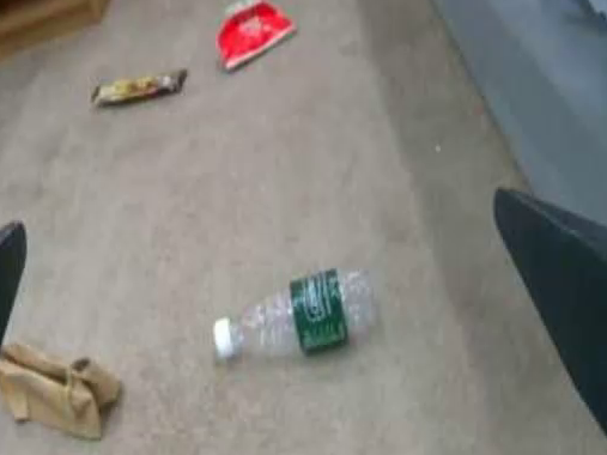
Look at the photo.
Q1. Please verify whether the lens is less than 400 mm from the surface at (x=60, y=278). True or false?
A1. false

Q2. In terms of depth, which comes first from the camera: the surface at (x=155, y=195) or the surface at (x=283, y=11)?
A2. the surface at (x=155, y=195)

Q3. What is the Euclidean distance between the surface at (x=60, y=278) and the surface at (x=144, y=62) in millimeters?
A3. 564 mm

Q4. Distance from camera to the surface at (x=116, y=316): does it exceed 350 mm? True or false?
A4. true

Q5. In this photo, does the surface at (x=144, y=62) lie less than 3000 mm from the point the shot was taken from? True or false?
A5. true

Q6. What's the distance from my viewpoint to the surface at (x=369, y=407) in millimeters?
A6. 622 mm

Q7. Checking: how far is the surface at (x=406, y=423) from my camera right now in millimeters?
A7. 602 mm

